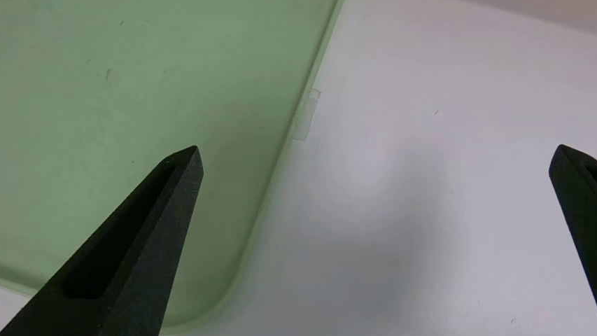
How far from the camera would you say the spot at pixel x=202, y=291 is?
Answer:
around 8.3 inches
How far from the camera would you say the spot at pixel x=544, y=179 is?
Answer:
around 8.8 inches
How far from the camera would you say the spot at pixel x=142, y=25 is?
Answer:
around 10.4 inches
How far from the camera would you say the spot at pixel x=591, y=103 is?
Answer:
around 9.3 inches
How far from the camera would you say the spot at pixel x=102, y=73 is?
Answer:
around 10.0 inches
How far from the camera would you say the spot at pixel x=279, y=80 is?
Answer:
around 9.8 inches
